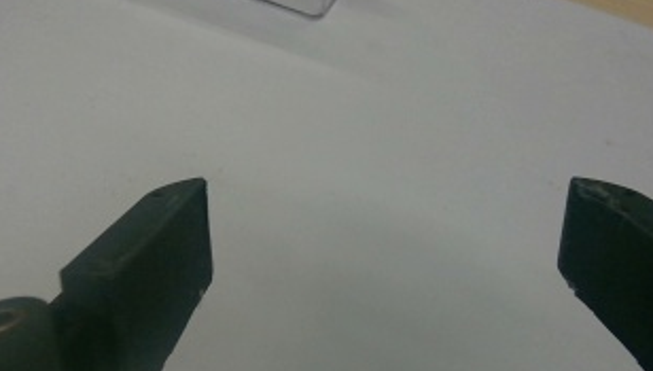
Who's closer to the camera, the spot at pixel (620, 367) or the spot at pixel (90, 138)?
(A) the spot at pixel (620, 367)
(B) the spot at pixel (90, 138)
A
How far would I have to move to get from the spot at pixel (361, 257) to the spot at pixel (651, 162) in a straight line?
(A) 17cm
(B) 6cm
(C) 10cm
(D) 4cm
A
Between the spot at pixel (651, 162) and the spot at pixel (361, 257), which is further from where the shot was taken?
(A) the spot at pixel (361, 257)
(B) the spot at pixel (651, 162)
B
